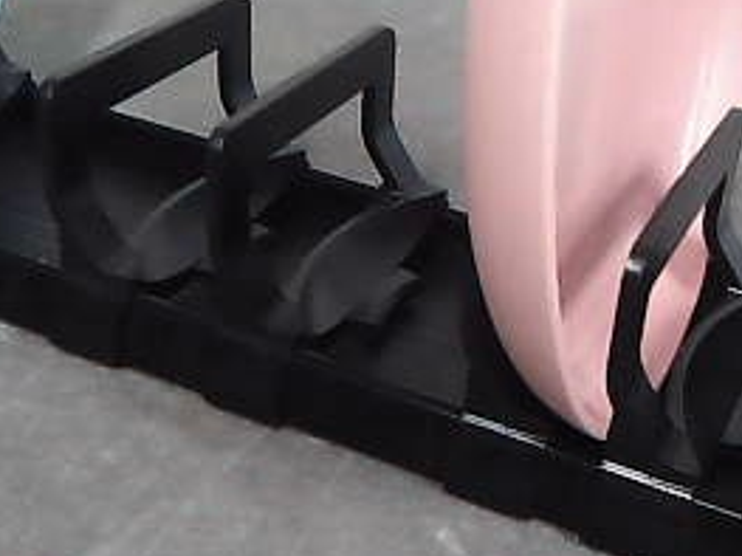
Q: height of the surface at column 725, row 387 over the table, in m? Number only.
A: 0.016
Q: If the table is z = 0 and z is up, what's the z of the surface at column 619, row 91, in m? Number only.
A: 0.077
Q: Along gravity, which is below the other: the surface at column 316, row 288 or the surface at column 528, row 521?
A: surface at column 528, row 521
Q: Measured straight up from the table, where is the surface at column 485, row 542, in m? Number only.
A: 0.000
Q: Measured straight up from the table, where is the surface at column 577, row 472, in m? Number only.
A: 0.020
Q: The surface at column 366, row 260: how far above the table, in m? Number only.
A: 0.021
